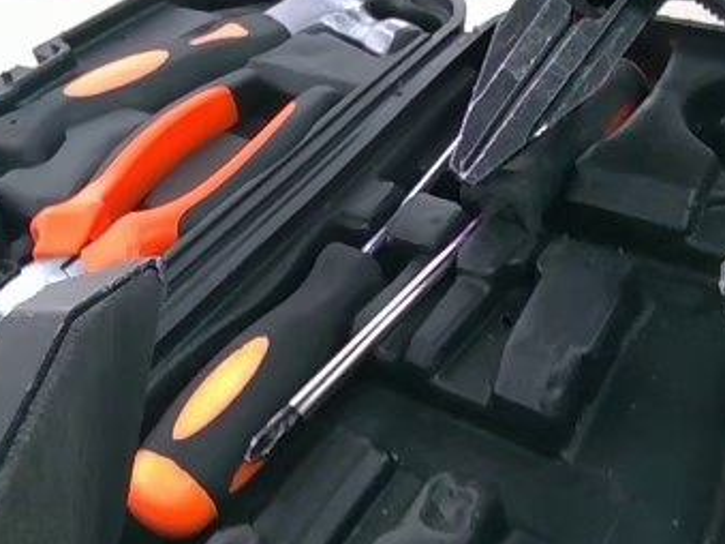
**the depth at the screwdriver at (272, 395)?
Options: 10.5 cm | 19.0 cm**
19.0 cm

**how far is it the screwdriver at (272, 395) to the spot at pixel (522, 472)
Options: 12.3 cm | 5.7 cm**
5.7 cm

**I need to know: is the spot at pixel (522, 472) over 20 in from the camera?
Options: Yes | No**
No

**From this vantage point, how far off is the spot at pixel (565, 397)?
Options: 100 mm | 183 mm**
183 mm

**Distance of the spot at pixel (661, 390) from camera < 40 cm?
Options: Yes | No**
Yes

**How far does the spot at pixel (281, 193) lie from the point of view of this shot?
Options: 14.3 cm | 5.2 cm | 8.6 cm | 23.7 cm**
23.7 cm

